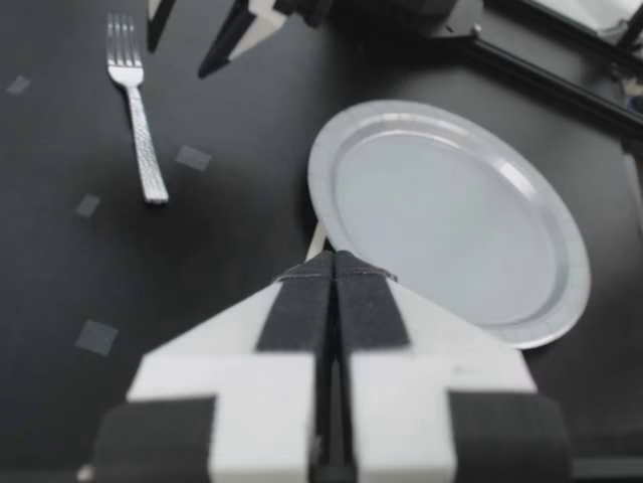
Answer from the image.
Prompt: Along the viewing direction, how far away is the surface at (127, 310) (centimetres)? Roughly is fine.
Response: 39 cm

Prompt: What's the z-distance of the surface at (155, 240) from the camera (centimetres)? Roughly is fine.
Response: 43 cm

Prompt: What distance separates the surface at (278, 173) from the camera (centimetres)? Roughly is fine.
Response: 51 cm

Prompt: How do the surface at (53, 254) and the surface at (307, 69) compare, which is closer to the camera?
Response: The surface at (53, 254)

